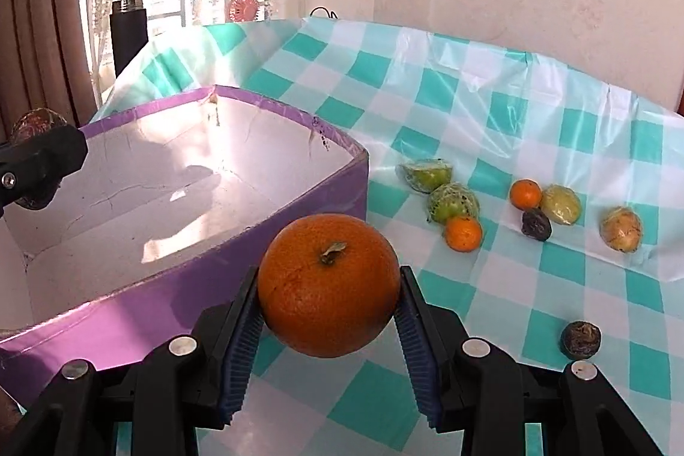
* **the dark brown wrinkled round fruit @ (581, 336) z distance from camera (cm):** 23.3
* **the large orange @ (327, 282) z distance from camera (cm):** 9.4
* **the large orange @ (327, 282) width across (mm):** 40
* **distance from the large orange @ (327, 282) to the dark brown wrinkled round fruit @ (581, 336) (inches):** 10.6
